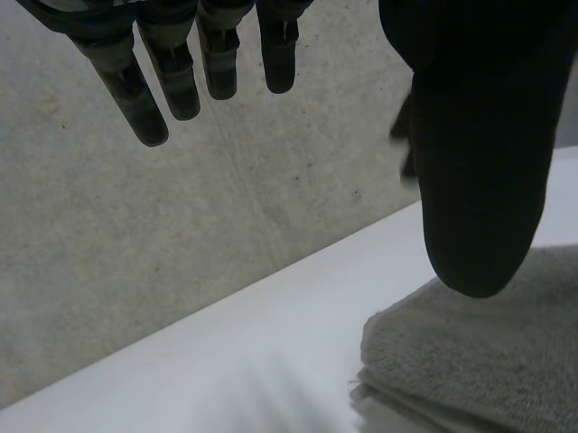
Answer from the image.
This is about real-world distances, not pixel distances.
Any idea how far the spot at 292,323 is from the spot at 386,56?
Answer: Roughly 0.61 metres
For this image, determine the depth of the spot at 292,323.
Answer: Roughly 0.47 metres
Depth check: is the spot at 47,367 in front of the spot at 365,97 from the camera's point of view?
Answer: Yes
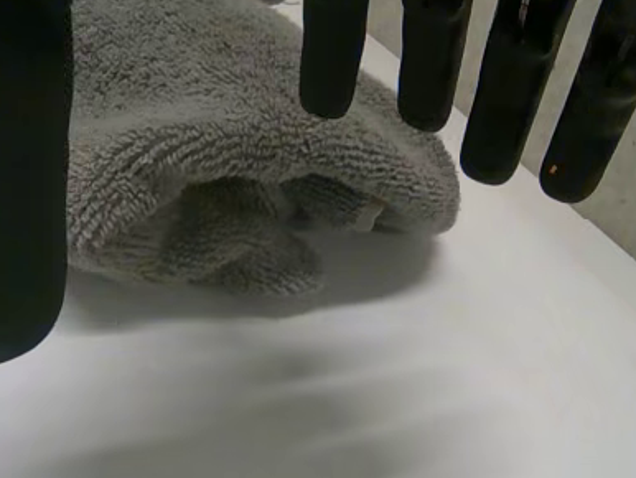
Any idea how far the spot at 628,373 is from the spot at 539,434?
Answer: Roughly 0.13 metres
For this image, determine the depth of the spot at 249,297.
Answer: Roughly 0.37 metres
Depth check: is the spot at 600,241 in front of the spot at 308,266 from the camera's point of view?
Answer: No
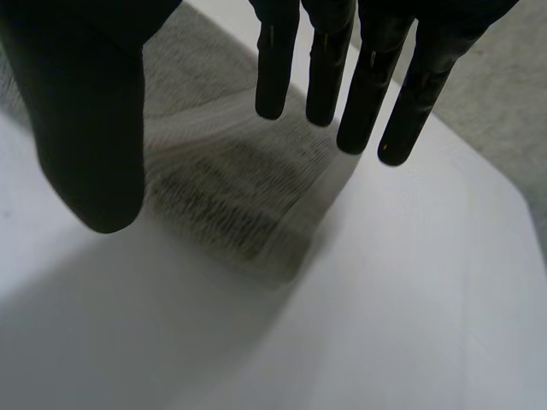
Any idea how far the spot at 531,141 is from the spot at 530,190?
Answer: Roughly 0.09 metres
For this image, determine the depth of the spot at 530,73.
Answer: Roughly 0.50 metres
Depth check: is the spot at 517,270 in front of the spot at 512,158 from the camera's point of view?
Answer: Yes
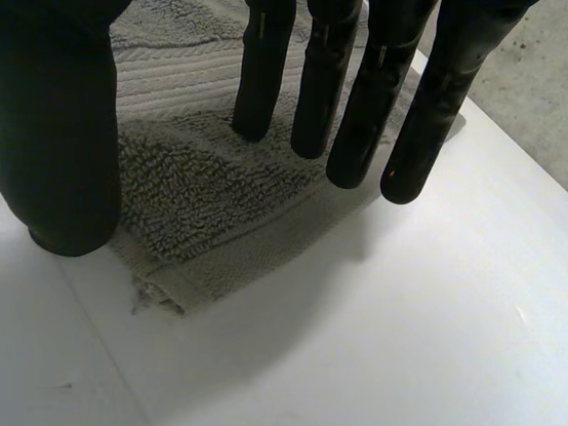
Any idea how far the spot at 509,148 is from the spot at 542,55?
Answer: Roughly 0.11 metres
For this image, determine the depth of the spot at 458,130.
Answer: Roughly 0.42 metres
